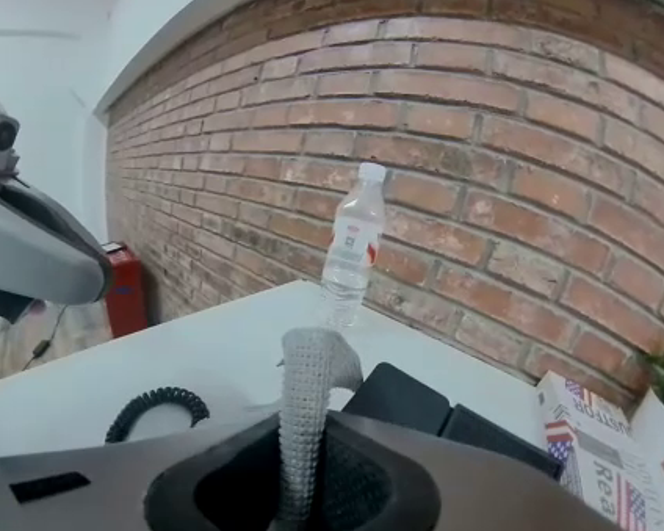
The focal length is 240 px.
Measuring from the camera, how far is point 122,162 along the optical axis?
3.674 feet

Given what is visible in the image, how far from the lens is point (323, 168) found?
0.449 metres

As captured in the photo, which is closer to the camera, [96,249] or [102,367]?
[96,249]

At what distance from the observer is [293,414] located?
7.5 cm

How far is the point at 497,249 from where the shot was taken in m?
0.322

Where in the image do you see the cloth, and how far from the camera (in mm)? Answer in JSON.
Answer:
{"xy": [301, 411], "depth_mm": 76}

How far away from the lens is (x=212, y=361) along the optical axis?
0.713ft

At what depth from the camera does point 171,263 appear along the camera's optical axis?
0.859m

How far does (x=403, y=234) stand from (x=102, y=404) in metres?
0.442

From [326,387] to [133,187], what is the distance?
152.0cm

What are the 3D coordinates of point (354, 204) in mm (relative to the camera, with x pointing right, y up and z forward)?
(28, 74, 288)

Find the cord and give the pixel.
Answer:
[151, 400]

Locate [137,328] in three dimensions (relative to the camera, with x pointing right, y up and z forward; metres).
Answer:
(-0.996, -0.305, 0.944)

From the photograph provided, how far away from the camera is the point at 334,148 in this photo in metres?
0.431

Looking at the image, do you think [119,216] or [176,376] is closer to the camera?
[176,376]

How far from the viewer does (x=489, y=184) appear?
0.316 meters

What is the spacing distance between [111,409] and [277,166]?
0.512m

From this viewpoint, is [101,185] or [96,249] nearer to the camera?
[96,249]

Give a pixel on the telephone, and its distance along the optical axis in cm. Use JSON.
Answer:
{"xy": [423, 401], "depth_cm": 10.9}

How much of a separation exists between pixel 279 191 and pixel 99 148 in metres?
2.186
